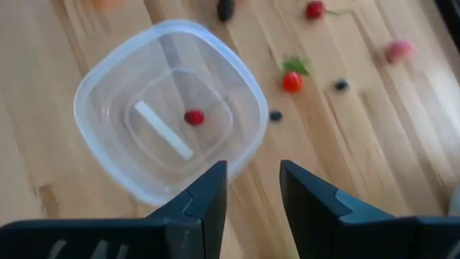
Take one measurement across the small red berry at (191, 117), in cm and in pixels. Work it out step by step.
Actual span ≈ 2.4 cm
Opposite edges: (184, 117), (204, 117)
Span in pixels = 204 − 184 = 20 px
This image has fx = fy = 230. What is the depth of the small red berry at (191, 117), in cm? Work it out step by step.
Depth = focal length × actual span ÷ span in pixels = 230 × 2.4 ÷ 20 = 27.6 cm
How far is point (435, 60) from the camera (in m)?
0.34
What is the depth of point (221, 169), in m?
0.10
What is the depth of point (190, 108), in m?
0.28
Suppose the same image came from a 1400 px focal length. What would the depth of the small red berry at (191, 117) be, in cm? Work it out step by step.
Depth = focal length × actual span ÷ span in pixels = 1400 × 2.4 ÷ 20 = 168.0 cm
